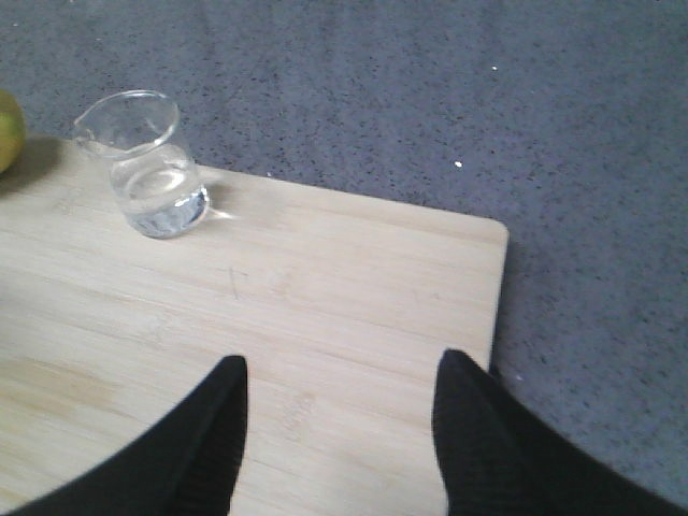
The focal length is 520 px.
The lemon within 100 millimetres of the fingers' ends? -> no
